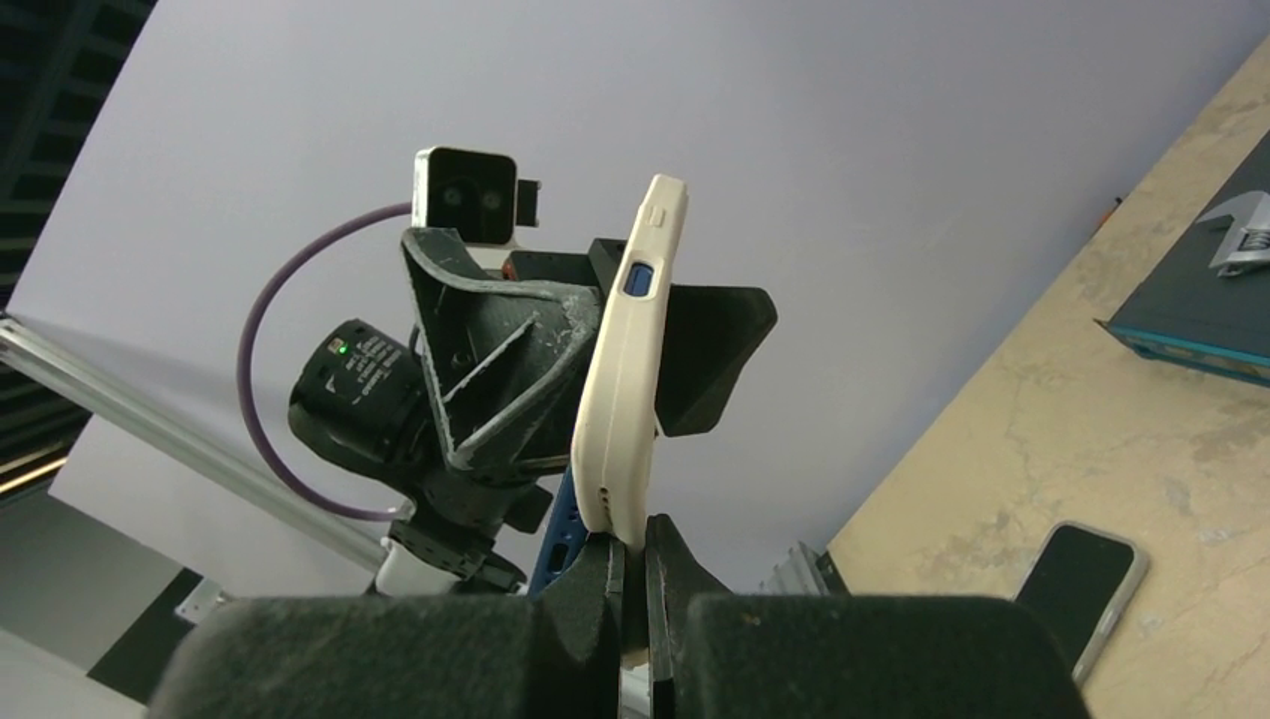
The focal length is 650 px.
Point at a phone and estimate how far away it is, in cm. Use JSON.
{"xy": [1086, 572], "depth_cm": 45.5}
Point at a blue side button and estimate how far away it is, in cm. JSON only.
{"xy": [637, 288], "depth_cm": 13.0}
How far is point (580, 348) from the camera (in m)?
0.18
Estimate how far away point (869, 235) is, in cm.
70.3
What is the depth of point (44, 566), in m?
2.65
